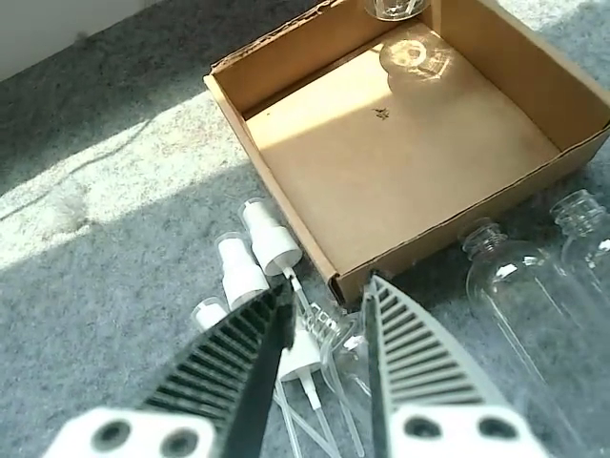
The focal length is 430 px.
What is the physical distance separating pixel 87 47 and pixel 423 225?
12.22 inches

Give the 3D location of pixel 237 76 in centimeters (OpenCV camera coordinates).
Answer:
(-4.2, -9.4, 26.7)

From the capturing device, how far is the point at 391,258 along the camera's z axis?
7.58 inches

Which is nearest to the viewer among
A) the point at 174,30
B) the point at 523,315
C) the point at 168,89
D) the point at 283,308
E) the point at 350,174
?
the point at 283,308

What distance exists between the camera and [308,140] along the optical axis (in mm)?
267

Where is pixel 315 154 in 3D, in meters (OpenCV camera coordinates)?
(0.007, -0.045, 0.262)

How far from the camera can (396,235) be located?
0.747 ft

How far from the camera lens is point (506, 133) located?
240mm

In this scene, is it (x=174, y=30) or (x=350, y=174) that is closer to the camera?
(x=350, y=174)

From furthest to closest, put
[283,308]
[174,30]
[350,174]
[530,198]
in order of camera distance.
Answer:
[174,30]
[350,174]
[530,198]
[283,308]

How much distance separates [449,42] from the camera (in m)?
0.272

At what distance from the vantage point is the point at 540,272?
20.7 centimetres

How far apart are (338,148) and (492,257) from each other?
0.361 feet

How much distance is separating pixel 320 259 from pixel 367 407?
0.074 meters

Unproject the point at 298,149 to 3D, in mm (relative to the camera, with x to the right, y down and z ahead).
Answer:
(-4, -49, 266)

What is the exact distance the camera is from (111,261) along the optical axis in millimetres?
263

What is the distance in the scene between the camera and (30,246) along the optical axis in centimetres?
28.2

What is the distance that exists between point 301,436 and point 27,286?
0.638 feet

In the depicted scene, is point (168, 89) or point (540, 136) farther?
point (168, 89)

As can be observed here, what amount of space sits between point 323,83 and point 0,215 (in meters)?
0.240

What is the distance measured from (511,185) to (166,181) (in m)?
0.202

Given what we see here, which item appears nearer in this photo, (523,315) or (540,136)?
(523,315)

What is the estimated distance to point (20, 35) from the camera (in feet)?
1.119
